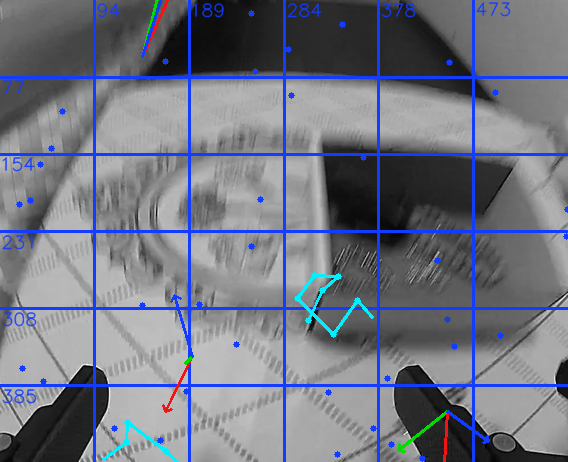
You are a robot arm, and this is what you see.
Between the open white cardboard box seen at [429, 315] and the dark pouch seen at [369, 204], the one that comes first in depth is the open white cardboard box.
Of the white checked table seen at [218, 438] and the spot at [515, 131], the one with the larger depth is the spot at [515, 131].
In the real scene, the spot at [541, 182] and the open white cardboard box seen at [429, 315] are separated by 28 cm, point to point.
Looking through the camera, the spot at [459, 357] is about 22 cm away.
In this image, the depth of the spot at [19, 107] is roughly 33 cm.
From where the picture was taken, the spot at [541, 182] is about 34 cm away.
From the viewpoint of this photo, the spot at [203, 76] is 124 cm away.
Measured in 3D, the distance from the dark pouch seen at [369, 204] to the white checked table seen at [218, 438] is 19 cm.
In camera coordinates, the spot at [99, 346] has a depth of 22 cm.
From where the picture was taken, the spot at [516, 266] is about 24 cm away.
